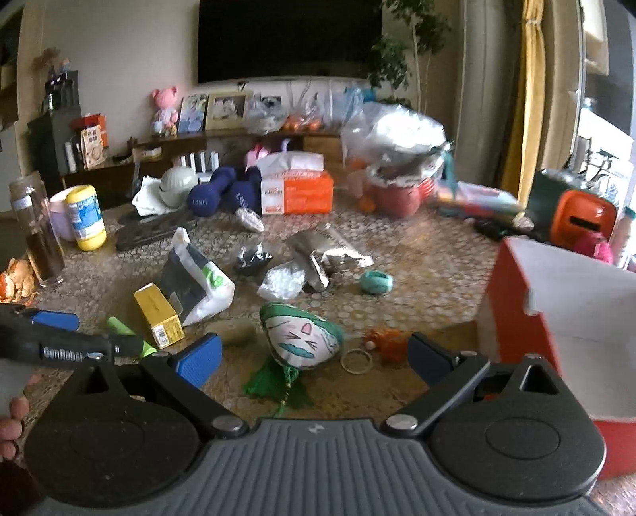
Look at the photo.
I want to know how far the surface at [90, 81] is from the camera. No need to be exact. 157 cm
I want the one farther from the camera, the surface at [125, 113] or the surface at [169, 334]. the surface at [125, 113]
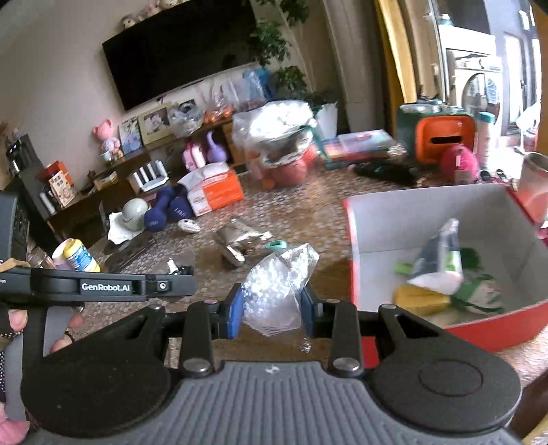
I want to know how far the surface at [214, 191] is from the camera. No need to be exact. 60 cm
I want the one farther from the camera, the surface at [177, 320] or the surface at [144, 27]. the surface at [144, 27]
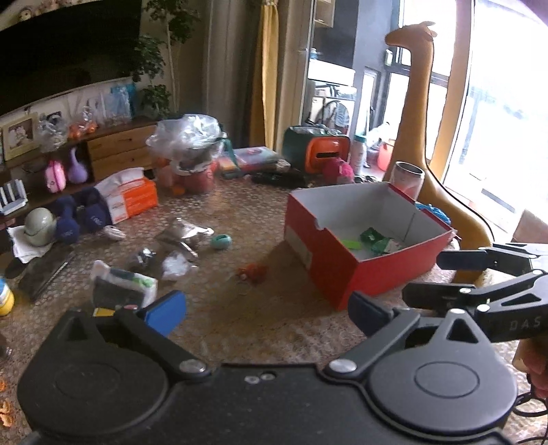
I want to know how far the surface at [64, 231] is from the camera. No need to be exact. 42 cm
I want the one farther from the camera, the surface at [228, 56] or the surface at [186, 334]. the surface at [228, 56]
